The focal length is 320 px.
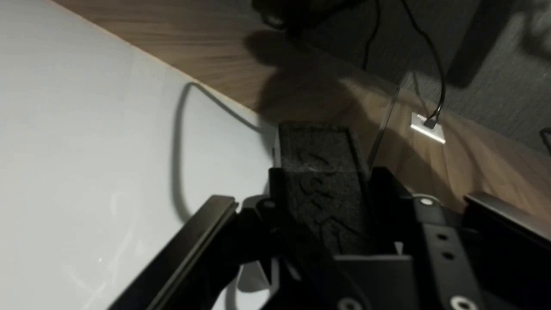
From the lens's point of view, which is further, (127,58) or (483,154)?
(483,154)

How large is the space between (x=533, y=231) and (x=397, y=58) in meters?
1.157

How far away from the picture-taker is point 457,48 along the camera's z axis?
3.462 ft

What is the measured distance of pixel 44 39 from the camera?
47.5 centimetres

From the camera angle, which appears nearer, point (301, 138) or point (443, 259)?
point (443, 259)

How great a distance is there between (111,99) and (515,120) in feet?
3.944

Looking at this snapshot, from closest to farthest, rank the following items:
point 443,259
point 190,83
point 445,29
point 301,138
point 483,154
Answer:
point 443,259 < point 301,138 < point 190,83 < point 483,154 < point 445,29

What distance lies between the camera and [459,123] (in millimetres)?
914

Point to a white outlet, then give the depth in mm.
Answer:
(421,128), 722 mm

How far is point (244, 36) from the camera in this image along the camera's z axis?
94.2 cm

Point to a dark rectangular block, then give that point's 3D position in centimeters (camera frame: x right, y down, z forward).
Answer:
(323,146), at (2.7, -0.5, 17.5)

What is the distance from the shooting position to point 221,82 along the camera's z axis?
0.540 meters

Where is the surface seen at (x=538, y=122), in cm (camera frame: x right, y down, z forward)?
(85.6, -10.7, 102.6)

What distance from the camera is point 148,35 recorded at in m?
0.623

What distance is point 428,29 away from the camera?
106.7 centimetres

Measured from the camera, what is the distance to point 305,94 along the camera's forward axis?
2.122 ft

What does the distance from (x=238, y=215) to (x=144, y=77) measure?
41.3 centimetres

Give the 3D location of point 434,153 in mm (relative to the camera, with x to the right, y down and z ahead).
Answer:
(303, -2, 601)

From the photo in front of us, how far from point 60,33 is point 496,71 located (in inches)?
46.93
